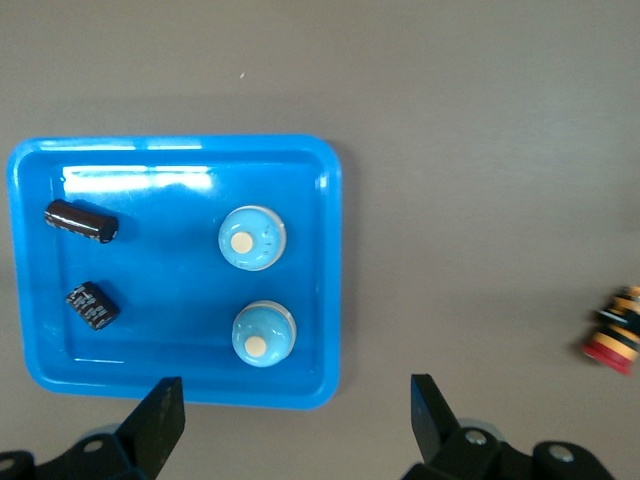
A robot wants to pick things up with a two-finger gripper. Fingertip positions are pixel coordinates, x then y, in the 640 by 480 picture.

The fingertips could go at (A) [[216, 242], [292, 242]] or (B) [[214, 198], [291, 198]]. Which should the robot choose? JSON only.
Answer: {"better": "A", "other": "slips"}

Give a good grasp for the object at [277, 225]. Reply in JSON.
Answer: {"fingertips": [[236, 197], [271, 276]]}

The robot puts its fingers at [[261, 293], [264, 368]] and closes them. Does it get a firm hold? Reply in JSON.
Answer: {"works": true}

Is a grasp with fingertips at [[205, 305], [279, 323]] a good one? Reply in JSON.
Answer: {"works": false, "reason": "finger_hits_object"}

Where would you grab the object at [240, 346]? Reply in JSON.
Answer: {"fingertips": [[231, 306], [299, 355]]}

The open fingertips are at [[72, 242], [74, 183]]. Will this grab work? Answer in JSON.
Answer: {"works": true}

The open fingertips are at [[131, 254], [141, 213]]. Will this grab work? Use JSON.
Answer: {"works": false, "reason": "misses"}

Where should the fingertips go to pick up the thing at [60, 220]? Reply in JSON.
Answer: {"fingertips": [[86, 239], [95, 198]]}

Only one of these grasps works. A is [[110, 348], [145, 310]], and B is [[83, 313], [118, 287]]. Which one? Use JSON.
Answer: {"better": "B", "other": "misses"}

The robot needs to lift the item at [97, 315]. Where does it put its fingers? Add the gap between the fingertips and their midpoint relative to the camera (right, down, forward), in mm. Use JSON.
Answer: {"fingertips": [[73, 275], [127, 330]], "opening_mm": 82, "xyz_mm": [-237, 66, 412]}

